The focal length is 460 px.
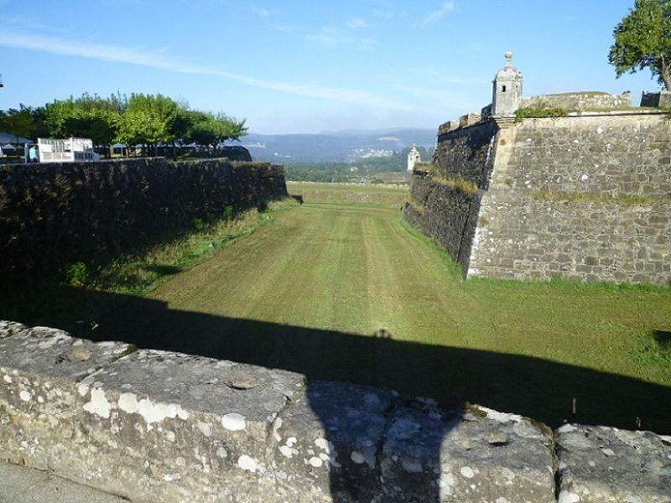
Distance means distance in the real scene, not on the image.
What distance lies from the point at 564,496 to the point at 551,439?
0.35m

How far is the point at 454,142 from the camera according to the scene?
2020 centimetres

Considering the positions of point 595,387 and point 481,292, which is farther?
point 481,292

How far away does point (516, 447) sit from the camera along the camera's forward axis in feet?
7.55

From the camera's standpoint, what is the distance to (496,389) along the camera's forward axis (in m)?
7.04

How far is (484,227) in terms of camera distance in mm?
12930

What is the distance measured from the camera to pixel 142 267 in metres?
12.6

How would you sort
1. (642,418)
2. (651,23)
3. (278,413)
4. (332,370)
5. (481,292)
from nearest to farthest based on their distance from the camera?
(278,413) → (642,418) → (332,370) → (481,292) → (651,23)

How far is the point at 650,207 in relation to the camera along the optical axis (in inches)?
465

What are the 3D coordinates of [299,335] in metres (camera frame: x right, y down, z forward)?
(-0.70, 1.65, 8.96)

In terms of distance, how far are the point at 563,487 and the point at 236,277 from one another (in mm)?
11537

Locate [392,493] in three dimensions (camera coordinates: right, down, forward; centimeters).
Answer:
(29, 121, 230)

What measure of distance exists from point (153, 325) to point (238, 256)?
6.54 m

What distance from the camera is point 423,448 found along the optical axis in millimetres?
2303

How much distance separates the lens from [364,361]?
7879 mm

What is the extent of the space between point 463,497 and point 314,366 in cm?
550

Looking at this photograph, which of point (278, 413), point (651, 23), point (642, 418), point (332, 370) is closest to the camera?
point (278, 413)

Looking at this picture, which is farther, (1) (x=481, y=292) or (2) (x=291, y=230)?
(2) (x=291, y=230)

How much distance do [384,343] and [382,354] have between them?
1.68 ft

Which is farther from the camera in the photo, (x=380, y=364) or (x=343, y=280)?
(x=343, y=280)

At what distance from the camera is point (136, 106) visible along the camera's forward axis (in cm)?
3192

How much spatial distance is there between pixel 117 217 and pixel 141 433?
469 inches

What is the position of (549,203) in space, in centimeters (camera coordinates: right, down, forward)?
(588, -132, 1259)
